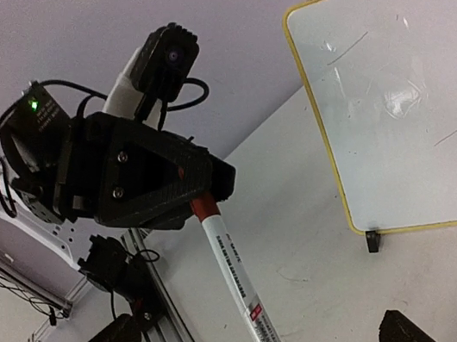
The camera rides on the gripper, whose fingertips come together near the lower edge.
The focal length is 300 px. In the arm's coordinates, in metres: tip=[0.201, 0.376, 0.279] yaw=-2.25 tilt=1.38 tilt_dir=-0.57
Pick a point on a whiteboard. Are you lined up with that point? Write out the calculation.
Whiteboard: pixel (393, 52)
Spot straight below the gripper: below the image
Error right in the image ≈ 0.134 m
Error up in the image ≈ 0.247 m
Image right, in the arm's axes = (cos(yaw), sin(yaw)) = (cos(-2.25), sin(-2.25)) = (-0.628, -0.778)
Image up, in the arm's axes = (-sin(yaw), cos(yaw)) = (0.778, -0.628)
Move = error right * image right + error up * image up = 0.134 * (-0.628, -0.778) + 0.247 * (0.778, -0.628) = (0.108, -0.259) m
Target = tip + move = (0.201, 0.376) + (0.108, -0.259) = (0.309, 0.117) m
Length of the move = sqrt(0.108^2 + (-0.259)^2) = 0.281 m
Lined up (within 0.02 m)? 0.281 >= 0.02, so no
